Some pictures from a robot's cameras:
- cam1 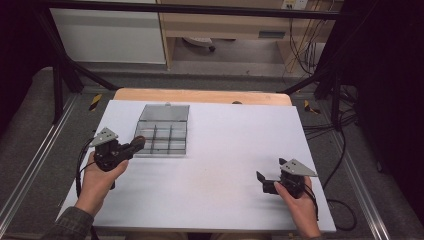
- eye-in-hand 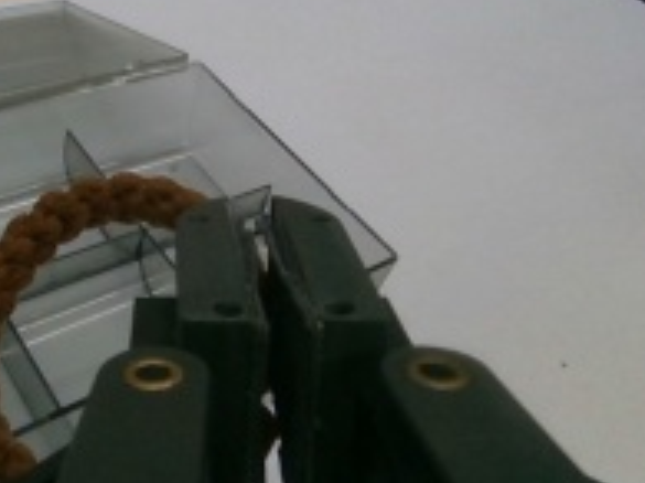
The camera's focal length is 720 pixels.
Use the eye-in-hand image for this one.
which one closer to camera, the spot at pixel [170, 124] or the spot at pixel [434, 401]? the spot at pixel [434, 401]
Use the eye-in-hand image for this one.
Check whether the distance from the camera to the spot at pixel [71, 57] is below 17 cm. no
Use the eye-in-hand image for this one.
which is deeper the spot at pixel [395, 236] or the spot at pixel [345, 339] the spot at pixel [395, 236]
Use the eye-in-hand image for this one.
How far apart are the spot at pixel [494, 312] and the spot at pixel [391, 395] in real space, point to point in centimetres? 25 cm
